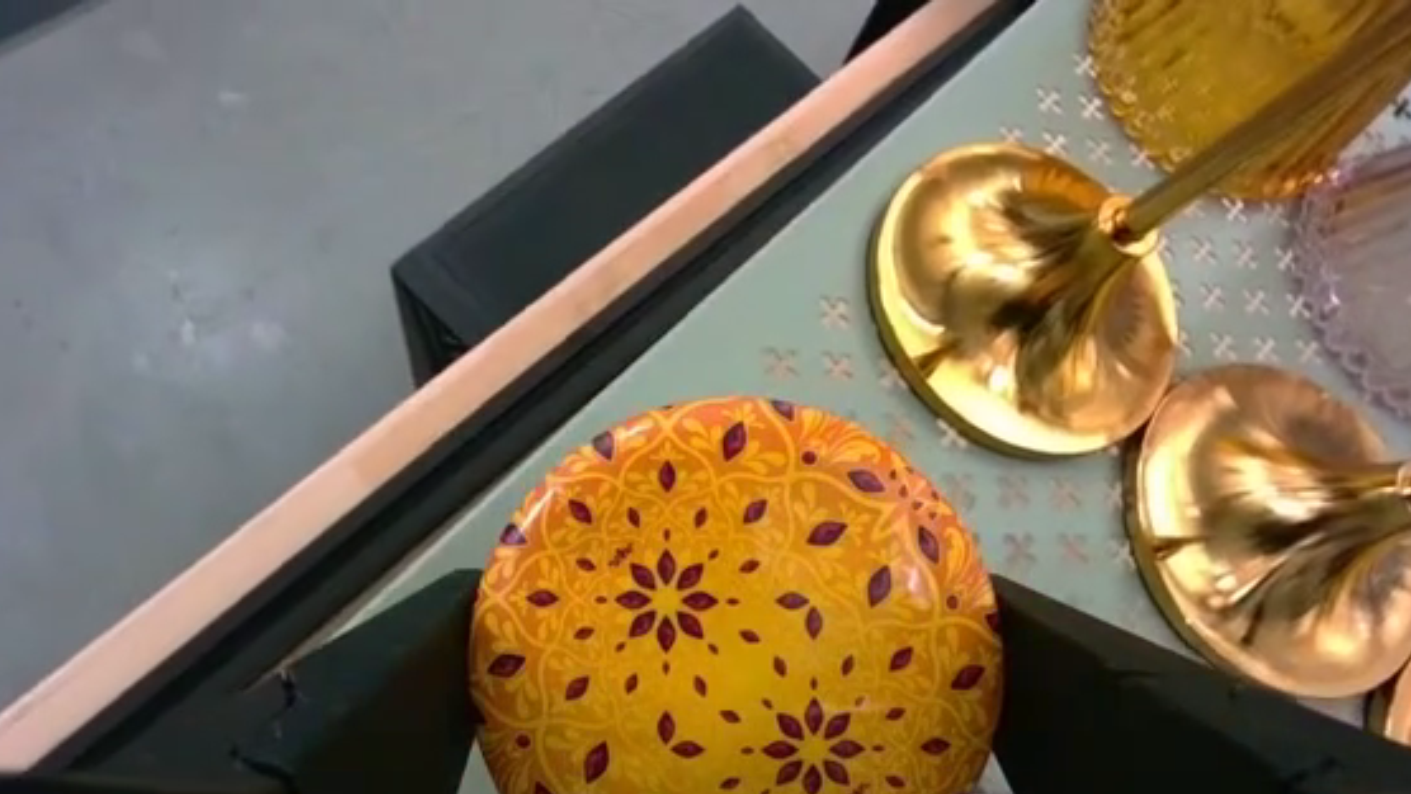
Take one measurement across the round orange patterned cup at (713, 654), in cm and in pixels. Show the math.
Actual size ~ 6.0 cm
Edges: (470, 654), (1001, 654)
Size in pixels = 1001 - 470 = 531 px
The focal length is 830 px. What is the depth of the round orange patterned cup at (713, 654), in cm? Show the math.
Distance = focal length * actual size / size in pixels = 830 * 6.0 / 531 = 9.4 cm
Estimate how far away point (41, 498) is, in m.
1.039
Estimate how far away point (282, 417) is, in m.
1.121
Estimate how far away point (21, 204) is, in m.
1.128
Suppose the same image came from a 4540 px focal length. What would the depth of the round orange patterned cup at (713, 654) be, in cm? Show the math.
Distance = focal length * actual size / size in pixels = 4540 * 6.0 / 531 = 51.3 cm
